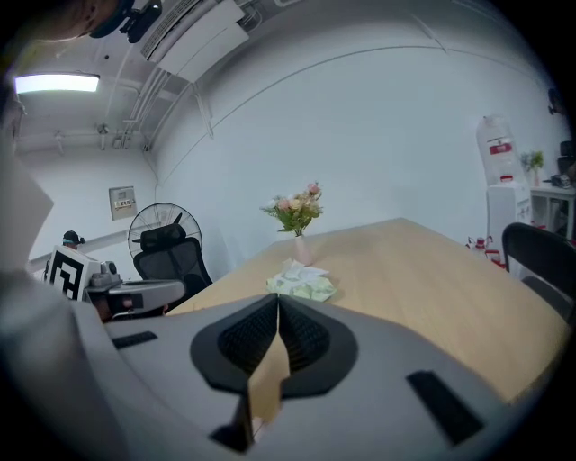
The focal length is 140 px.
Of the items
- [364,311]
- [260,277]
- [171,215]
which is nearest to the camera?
[364,311]

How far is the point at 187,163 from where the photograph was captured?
58.83 inches

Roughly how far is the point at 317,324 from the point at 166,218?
1583 millimetres

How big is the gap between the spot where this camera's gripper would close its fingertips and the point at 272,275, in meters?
0.442

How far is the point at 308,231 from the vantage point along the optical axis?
1058 millimetres

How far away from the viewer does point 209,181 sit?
1.383 meters

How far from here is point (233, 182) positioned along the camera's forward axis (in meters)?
1.250

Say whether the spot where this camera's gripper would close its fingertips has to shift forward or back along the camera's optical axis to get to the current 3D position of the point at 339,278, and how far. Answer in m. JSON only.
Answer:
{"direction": "forward", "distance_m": 0.266}

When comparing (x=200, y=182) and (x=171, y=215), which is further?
(x=200, y=182)

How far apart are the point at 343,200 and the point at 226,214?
1.130 meters

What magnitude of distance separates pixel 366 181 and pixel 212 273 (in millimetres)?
2005

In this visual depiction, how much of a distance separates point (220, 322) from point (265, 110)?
56.61 inches

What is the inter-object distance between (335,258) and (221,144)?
1.499 m

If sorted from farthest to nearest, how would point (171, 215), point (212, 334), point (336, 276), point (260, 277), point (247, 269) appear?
point (171, 215) → point (247, 269) → point (260, 277) → point (336, 276) → point (212, 334)

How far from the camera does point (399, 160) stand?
69.6 centimetres

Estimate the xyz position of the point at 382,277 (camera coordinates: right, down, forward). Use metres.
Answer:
(0.261, 0.127, 0.302)

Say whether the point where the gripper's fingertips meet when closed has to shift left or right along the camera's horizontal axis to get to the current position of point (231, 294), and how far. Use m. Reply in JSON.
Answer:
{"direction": "left", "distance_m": 0.179}

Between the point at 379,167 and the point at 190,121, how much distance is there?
2.277 meters

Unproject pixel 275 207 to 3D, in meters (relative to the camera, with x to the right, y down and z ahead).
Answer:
(-0.029, -0.086, 0.523)

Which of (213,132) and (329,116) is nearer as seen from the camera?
(329,116)

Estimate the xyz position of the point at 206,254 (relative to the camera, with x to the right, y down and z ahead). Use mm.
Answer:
(-1026, 330, 1663)

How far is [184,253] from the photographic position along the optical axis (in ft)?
3.057

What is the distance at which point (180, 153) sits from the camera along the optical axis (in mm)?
1526

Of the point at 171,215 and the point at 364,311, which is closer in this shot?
the point at 364,311

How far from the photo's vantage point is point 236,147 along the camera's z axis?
1160 mm

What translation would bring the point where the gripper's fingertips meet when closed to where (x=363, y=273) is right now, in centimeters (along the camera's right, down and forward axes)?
(24.1, 7.5, 24.9)

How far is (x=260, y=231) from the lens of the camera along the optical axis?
48.85 inches
